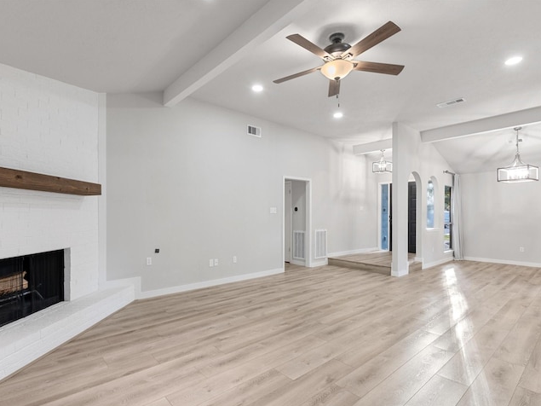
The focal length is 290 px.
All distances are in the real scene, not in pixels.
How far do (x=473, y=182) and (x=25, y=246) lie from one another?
10.0 metres

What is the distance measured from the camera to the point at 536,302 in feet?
14.2

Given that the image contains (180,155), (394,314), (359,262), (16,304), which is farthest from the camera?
(359,262)

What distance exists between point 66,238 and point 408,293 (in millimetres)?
4983

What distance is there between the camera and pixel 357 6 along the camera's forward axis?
8.40 ft

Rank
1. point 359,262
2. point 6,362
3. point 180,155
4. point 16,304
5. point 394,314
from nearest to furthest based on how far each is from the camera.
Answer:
point 6,362 < point 16,304 < point 394,314 < point 180,155 < point 359,262

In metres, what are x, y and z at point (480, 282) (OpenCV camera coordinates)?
(4.08, 1.54, 5.58)

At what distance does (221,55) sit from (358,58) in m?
1.69

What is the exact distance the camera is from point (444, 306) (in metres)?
4.09

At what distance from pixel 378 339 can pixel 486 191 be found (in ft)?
24.0

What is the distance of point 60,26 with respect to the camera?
251 cm

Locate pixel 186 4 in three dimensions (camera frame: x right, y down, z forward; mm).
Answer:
(-713, -1675, 2430)

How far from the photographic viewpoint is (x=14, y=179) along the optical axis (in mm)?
2596

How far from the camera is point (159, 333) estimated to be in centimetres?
310

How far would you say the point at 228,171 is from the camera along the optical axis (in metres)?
5.31

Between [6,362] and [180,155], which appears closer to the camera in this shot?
[6,362]

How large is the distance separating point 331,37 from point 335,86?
0.54 meters

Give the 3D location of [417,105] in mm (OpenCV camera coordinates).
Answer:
(2553, -1700, 5015)

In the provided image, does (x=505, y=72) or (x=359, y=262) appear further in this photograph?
(x=359, y=262)

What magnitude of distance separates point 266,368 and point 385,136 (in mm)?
6344

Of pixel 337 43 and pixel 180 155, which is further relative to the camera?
pixel 180 155

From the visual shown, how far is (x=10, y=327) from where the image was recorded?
104 inches

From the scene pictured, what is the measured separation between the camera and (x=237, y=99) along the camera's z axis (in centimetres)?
482
